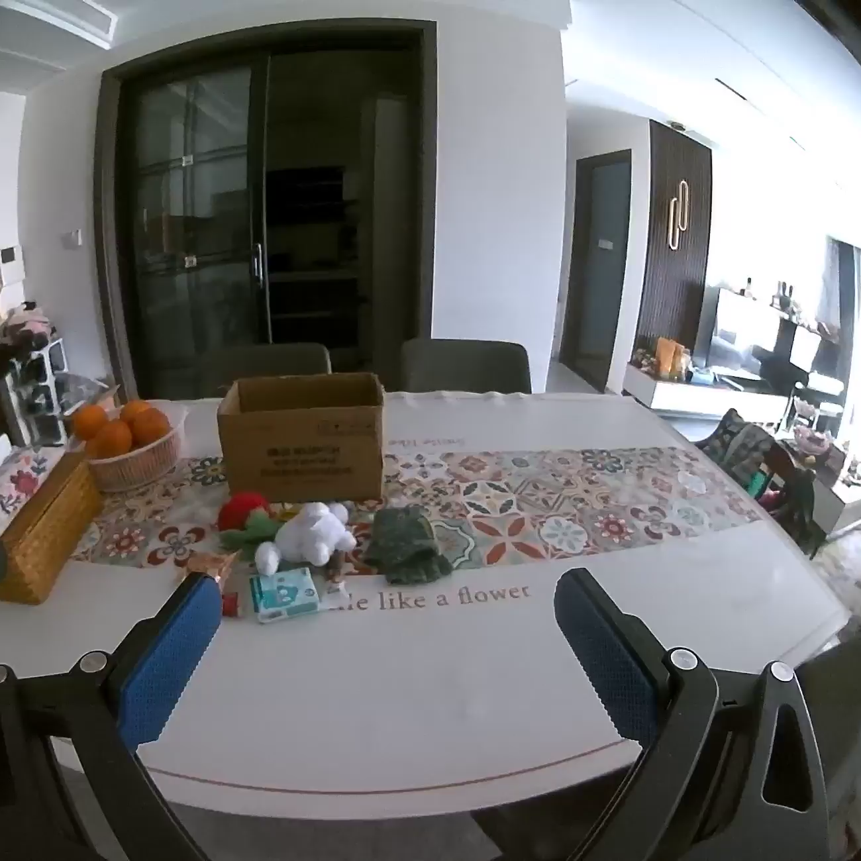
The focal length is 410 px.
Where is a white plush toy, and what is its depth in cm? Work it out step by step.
Pixel: (316, 530)
Edges: (257, 549), (345, 527)
Size in pixels = sqrt((345 - 257)^2 + (549 - 527)^2) = 91 px
Real size: about 10.7 cm
Distance = focal length * real size / size in pixels = 410 * 10.7 / 91 = 48.2 cm
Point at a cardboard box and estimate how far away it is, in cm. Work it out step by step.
Pixel: (295, 438)
Edges: (221, 441), (382, 435)
Size in pixels = sqrt((382 - 221)^2 + (441 - 435)^2) = 161 px
Real size: about 22.8 cm
Distance = focal length * real size / size in pixels = 410 * 22.8 / 161 = 58.1 cm
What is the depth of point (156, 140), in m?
1.238
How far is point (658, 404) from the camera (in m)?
2.375
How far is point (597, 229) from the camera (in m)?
2.881
